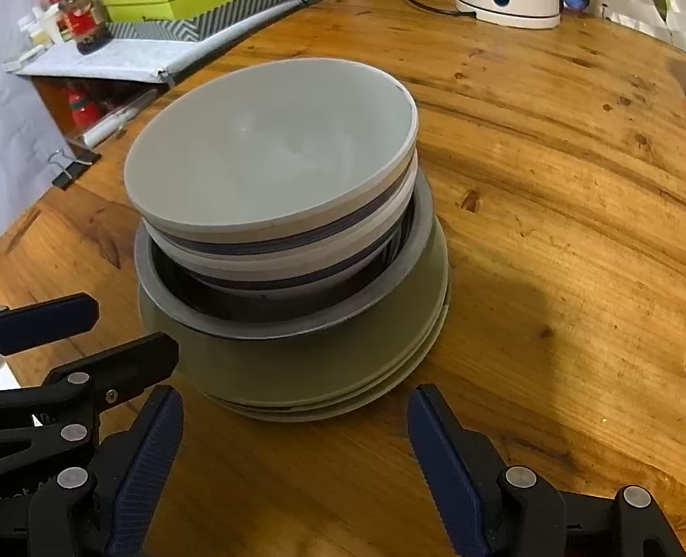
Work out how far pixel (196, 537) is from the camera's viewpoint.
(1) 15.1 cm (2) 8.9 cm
(1)
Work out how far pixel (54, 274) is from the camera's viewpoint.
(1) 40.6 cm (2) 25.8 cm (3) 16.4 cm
(2)
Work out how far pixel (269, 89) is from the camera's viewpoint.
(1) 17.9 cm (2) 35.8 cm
(1)
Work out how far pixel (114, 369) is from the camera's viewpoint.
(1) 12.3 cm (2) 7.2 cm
(1)
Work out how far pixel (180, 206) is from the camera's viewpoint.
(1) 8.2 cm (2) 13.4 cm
(2)
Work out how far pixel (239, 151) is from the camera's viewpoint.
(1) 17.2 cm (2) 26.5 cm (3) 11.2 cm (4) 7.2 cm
(1)
